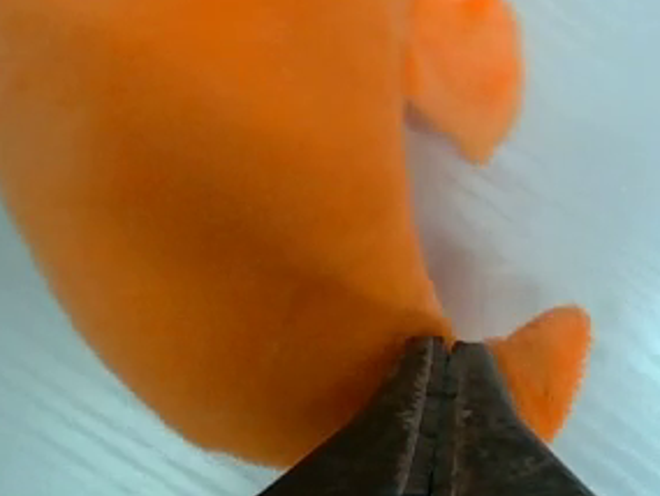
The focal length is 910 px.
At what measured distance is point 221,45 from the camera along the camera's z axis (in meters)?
0.151

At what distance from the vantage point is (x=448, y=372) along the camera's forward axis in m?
0.123

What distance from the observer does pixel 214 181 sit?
0.152 metres

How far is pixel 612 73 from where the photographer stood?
17.2cm

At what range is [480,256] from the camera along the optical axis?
0.178 m

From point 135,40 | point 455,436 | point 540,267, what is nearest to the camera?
point 455,436

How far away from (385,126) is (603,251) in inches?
2.09

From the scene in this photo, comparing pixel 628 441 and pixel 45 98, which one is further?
pixel 628 441

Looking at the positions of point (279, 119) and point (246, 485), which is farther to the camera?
point (246, 485)

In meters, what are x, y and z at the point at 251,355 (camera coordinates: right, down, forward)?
(-0.013, 0.018, 0.155)

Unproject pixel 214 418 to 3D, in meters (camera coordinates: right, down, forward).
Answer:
(-0.019, 0.029, 0.158)

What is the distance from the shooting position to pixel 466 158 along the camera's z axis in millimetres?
176

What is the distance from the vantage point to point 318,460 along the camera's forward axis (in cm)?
9.4

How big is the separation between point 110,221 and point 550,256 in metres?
0.082

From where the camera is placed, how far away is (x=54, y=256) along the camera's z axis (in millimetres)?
159

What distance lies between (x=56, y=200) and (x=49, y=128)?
1.2 cm

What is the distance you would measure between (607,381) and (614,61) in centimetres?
6.4
